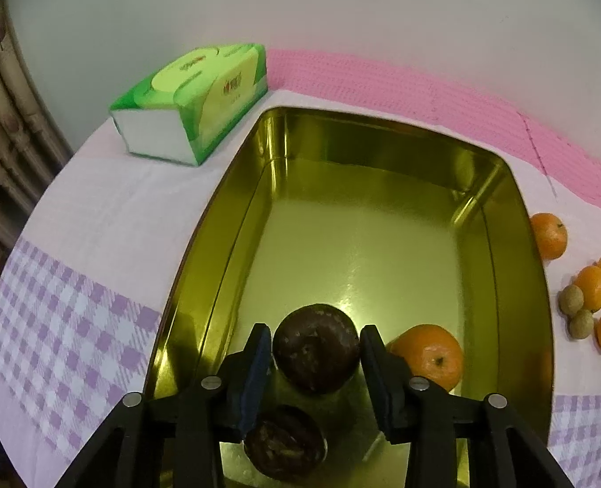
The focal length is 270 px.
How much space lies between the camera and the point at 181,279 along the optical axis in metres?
0.102

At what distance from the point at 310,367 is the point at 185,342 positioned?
5.6 centimetres

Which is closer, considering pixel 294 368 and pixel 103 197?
pixel 294 368

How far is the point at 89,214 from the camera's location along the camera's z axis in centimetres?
18.4

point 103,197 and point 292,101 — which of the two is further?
point 292,101

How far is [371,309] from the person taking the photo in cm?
14.2

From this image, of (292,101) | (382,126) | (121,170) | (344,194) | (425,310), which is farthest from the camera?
(292,101)

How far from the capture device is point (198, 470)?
0.041m

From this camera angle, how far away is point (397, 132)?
0.533 feet

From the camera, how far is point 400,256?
0.158m

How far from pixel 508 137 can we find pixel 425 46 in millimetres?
165

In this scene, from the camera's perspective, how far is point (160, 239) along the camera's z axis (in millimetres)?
166

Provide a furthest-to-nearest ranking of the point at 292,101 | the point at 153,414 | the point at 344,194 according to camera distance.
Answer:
the point at 292,101
the point at 344,194
the point at 153,414

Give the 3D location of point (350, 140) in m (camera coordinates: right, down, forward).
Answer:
(0.034, -0.072, 0.177)

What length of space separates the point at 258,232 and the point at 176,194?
0.076 m

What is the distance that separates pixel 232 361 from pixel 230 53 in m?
0.247

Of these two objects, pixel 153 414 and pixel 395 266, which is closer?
pixel 153 414

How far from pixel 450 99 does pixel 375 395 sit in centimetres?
34.6

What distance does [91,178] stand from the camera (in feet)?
0.683

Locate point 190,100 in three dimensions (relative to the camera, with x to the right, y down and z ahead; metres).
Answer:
(-0.079, -0.104, 0.164)

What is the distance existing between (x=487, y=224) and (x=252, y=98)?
0.778 feet

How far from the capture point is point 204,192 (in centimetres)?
18.7

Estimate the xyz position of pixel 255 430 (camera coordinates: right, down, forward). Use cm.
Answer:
(-2.0, 7.8, 9.4)
